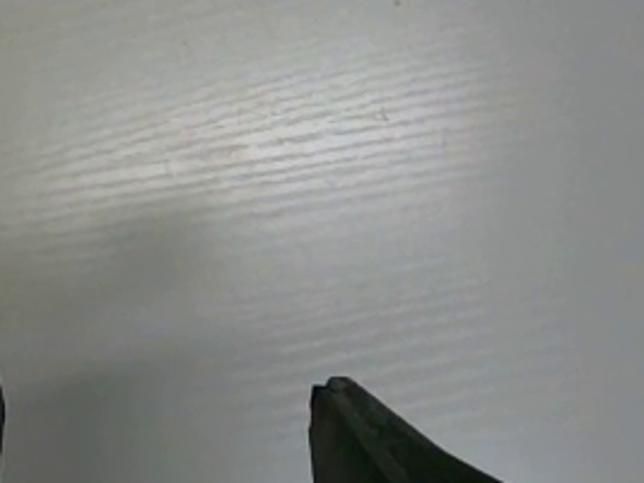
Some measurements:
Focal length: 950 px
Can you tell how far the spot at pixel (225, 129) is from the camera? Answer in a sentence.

From the lens, the spot at pixel (225, 129) is about 10.4 in away.

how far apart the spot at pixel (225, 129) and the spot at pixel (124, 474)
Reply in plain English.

Straight-line distance, the spot at pixel (225, 129) to the spot at pixel (124, 474): 4.0 in.

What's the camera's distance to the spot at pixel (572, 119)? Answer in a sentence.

The image puts the spot at pixel (572, 119) at a depth of 11.1 in.

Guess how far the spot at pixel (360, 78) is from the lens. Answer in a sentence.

As far as I can tell, the spot at pixel (360, 78) is 10.6 in from the camera.

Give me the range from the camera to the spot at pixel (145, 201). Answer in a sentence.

The distance from the camera to the spot at pixel (145, 201) is 10.2 in.

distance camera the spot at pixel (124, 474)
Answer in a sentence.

The camera is separated from the spot at pixel (124, 474) by 10.3 in.

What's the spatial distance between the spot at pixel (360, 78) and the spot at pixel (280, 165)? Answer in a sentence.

The straight-line distance between the spot at pixel (360, 78) and the spot at pixel (280, 165) is 1.3 in.

